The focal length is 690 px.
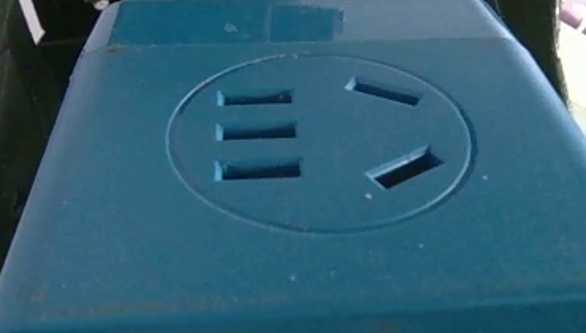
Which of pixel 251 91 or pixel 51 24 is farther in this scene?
pixel 51 24

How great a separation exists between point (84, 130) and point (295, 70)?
2.4cm

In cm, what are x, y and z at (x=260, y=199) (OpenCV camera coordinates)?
(-0.3, 0.3, 6.1)

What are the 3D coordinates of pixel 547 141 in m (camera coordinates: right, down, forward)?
(0.025, -0.002, 0.067)

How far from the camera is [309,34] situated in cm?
8.6

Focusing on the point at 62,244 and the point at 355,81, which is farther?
the point at 355,81

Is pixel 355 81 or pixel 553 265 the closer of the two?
pixel 553 265

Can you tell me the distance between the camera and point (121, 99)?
74 mm

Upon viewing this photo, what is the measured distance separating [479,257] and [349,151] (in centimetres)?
1.7

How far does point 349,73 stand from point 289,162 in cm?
1.8

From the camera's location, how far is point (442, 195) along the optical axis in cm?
6.1

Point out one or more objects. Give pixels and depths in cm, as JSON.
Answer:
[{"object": "cube", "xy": [322, 235], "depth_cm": 5.8}]

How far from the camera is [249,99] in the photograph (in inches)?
2.96

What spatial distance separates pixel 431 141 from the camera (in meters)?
0.067

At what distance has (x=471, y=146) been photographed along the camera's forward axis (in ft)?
0.221

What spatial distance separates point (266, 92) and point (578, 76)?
0.927 ft

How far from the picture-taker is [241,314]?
0.052 m

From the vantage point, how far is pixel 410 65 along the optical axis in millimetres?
80
